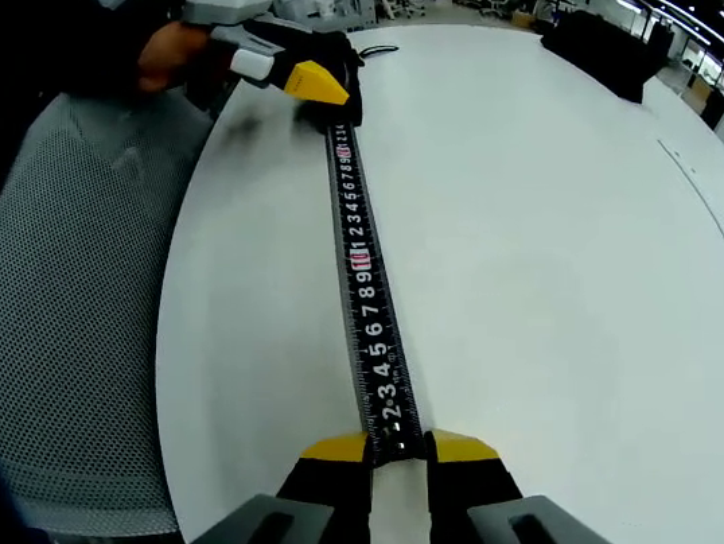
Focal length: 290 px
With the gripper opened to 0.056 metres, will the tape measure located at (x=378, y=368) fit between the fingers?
Yep.
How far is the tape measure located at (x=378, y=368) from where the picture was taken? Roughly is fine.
5 inches.
